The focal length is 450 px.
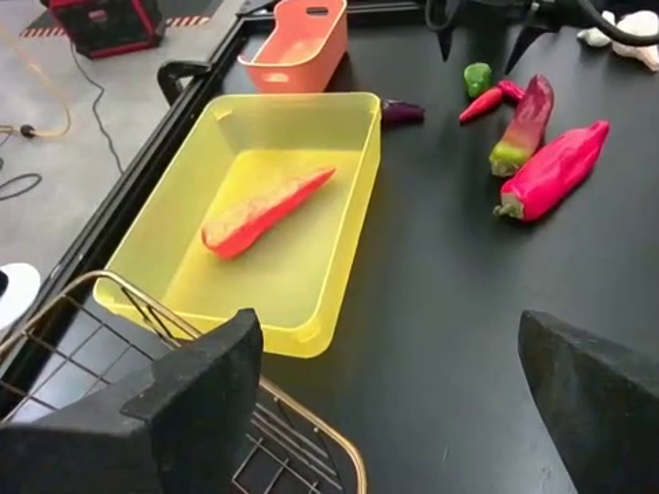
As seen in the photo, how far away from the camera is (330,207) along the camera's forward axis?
1.439 ft

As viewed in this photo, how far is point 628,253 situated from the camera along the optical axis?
13.39 inches

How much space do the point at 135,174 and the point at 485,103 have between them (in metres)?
0.39

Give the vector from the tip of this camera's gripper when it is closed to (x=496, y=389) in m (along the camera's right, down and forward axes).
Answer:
(0.101, 0.080, 0.196)

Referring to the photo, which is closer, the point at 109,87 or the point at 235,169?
the point at 235,169

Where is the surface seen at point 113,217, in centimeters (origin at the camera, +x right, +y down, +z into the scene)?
(-22.9, -3.1, 48.2)

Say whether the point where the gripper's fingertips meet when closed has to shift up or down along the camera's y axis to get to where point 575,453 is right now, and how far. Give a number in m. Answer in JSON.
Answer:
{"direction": "down", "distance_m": 0.019}

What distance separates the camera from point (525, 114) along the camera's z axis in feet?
1.36

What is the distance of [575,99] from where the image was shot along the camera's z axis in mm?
453

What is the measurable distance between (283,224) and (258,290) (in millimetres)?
74

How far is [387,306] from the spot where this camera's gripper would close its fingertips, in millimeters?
257

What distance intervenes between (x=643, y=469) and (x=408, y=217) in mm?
355

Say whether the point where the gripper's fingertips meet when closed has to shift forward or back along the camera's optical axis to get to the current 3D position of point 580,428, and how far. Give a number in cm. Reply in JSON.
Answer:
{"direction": "back", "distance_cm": 3.0}

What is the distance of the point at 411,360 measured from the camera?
0.33 meters

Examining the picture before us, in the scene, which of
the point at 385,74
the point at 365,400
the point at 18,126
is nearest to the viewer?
the point at 365,400

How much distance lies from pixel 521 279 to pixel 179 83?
0.52 meters

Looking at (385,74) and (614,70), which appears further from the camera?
(385,74)

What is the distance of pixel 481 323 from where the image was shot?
33.5 cm

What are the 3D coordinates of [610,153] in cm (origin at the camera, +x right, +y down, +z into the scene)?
(26.4, -8.8, 40.3)

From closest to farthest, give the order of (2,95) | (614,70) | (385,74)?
(614,70)
(385,74)
(2,95)

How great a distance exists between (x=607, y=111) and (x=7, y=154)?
276.7 centimetres

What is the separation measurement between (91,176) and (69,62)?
1252 mm

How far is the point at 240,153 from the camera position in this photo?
51.2 cm

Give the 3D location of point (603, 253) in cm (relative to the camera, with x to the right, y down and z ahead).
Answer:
(22.1, 0.5, 34.5)

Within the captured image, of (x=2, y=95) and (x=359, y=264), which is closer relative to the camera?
(x=359, y=264)

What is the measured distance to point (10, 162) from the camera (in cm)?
232.0

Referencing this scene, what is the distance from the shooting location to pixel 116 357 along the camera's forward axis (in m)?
0.39
